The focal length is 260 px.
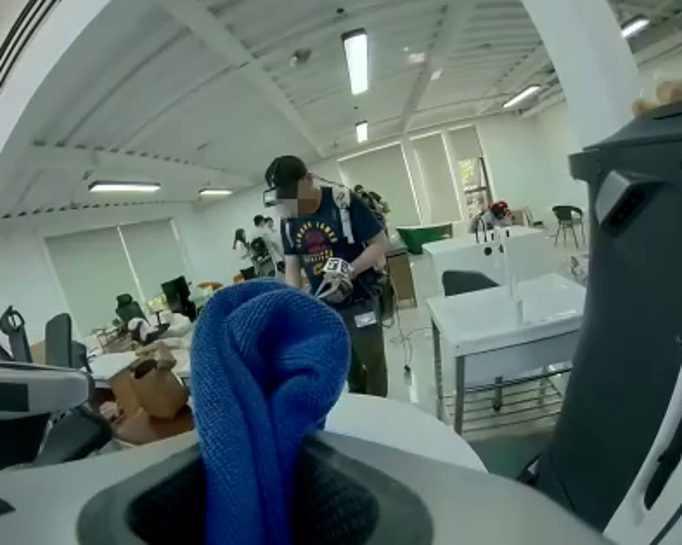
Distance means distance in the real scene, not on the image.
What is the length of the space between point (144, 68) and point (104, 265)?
3827 millimetres

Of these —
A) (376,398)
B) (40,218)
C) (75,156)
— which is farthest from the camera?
(40,218)

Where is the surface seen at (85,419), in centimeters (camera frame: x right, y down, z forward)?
(-104.8, 63.4, 65.5)

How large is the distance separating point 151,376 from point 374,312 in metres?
1.126

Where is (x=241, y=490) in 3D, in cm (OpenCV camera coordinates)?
(-2.7, 6.8, 6.1)

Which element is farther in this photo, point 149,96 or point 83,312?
point 83,312

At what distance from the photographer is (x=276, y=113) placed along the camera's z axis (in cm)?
319.6

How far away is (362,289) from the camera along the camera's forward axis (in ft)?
4.572

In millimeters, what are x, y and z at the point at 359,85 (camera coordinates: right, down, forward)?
(289, -1956, 2554)

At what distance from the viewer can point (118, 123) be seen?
5.900ft

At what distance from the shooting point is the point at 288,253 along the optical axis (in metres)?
1.410

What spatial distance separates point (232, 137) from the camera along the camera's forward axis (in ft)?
11.065

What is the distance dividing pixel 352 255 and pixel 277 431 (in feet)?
4.220

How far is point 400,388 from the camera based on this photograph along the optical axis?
1851 millimetres

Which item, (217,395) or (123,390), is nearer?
(217,395)

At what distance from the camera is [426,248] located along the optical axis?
350.0 cm

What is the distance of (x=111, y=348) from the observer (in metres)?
2.882

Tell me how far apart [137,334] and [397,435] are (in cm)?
419.1

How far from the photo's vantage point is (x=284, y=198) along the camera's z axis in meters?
1.200

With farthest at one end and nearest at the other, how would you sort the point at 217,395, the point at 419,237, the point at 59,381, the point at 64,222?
the point at 419,237 → the point at 64,222 → the point at 59,381 → the point at 217,395

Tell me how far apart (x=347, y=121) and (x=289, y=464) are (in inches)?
202.26

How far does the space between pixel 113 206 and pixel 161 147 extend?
2338mm
